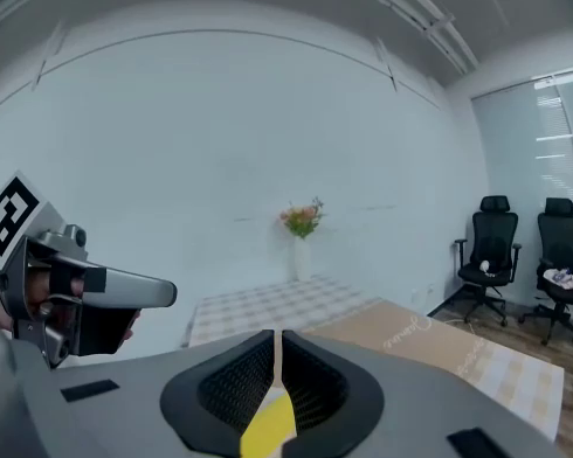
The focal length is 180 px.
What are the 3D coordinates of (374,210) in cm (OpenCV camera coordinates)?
(53.1, -11.4, 100.7)

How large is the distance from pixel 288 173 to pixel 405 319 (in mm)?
721

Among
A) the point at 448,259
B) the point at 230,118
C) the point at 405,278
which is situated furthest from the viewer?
the point at 448,259

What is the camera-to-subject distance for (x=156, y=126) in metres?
0.601

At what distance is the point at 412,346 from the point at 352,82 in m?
1.407

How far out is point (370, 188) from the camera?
993 millimetres

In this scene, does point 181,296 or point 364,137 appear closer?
point 181,296

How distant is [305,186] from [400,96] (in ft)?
4.202

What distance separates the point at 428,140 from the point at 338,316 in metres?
1.738

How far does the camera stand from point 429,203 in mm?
1252

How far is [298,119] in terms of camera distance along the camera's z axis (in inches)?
32.52

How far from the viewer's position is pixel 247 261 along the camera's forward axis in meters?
0.748

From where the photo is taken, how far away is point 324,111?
0.879 m

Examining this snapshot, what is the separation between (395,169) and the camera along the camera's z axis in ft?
3.555

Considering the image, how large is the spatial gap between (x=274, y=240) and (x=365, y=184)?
0.633 meters

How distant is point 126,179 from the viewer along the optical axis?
22.34 inches

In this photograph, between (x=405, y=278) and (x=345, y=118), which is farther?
(x=405, y=278)

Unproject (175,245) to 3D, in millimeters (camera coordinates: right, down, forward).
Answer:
(-447, 64, 645)

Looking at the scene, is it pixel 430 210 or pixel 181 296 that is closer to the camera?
pixel 181 296

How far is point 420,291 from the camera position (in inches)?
49.23

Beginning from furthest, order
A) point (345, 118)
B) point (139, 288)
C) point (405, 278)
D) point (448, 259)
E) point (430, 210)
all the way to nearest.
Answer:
point (448, 259) → point (430, 210) → point (405, 278) → point (345, 118) → point (139, 288)

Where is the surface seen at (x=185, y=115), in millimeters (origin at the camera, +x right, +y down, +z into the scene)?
(-435, -504, 642)

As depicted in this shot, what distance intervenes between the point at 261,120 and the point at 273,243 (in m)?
0.575
